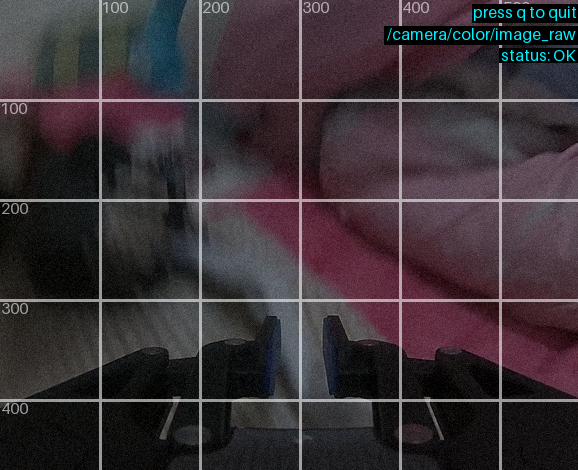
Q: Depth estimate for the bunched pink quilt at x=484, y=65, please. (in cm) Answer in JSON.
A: {"estimate_cm": 22.8}
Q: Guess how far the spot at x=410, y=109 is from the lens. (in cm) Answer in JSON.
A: {"estimate_cm": 27.9}
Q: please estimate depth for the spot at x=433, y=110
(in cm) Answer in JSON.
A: {"estimate_cm": 27.1}
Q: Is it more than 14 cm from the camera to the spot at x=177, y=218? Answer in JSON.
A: {"estimate": true}
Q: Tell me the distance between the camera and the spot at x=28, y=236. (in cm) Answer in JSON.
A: {"estimate_cm": 19.3}
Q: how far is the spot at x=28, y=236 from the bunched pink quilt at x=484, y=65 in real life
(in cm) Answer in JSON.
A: {"estimate_cm": 32.4}
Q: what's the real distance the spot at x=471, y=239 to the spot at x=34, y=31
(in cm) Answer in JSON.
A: {"estimate_cm": 102.5}
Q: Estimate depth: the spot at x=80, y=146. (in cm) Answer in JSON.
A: {"estimate_cm": 21.2}
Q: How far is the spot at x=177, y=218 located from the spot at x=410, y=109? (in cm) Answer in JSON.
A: {"estimate_cm": 19.5}
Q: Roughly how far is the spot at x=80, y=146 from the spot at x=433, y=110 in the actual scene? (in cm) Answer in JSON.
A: {"estimate_cm": 25.5}
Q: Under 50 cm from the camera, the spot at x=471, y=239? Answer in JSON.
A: {"estimate": true}
